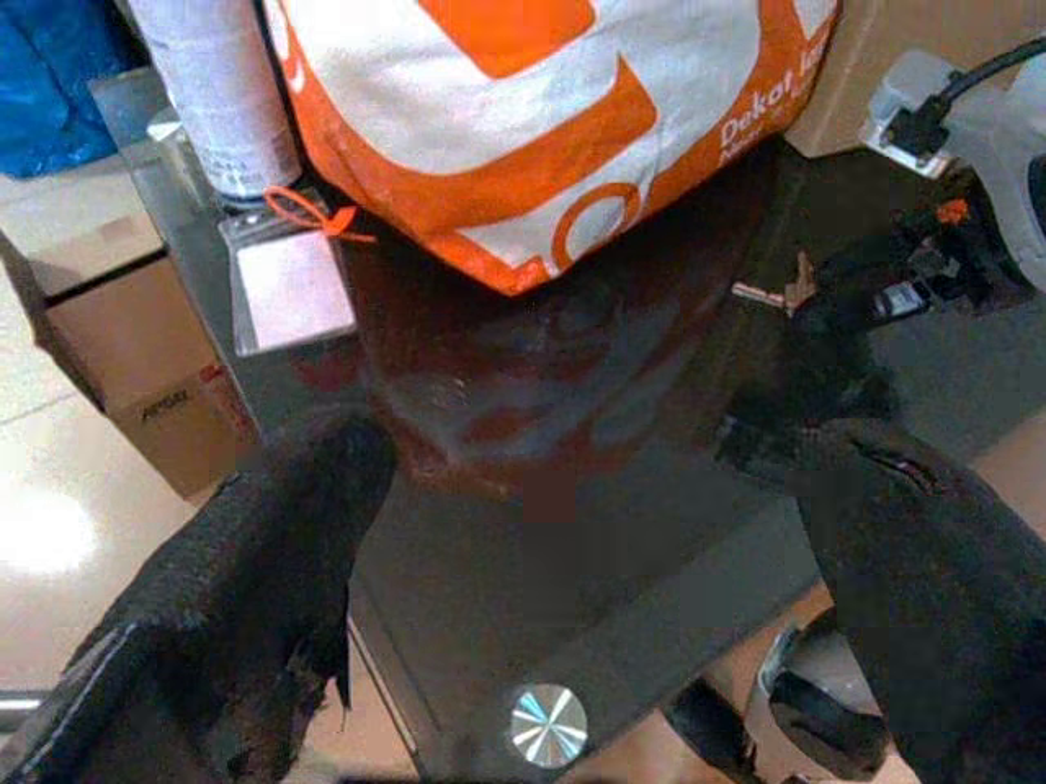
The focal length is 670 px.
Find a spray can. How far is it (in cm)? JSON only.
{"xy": [205, 44], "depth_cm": 31.8}
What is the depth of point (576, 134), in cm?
30.1
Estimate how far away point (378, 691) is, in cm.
25.3
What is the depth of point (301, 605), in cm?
7.2
